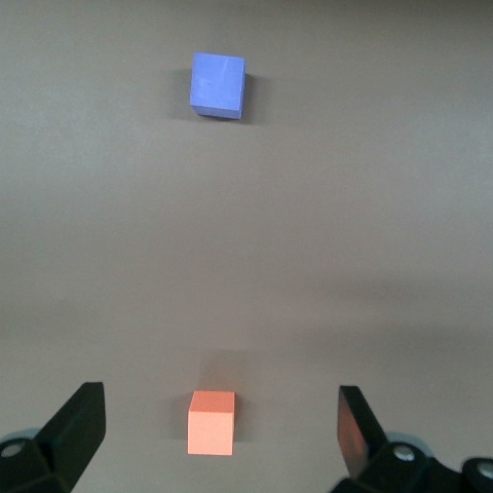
**If this photo were flipped upside down, would the orange block at (x=213, y=421) appear below the purple block at (x=219, y=85)?**
no

**Reading the image from its top edge downward, does the orange block at (x=213, y=421) come before the purple block at (x=219, y=85)?**
no

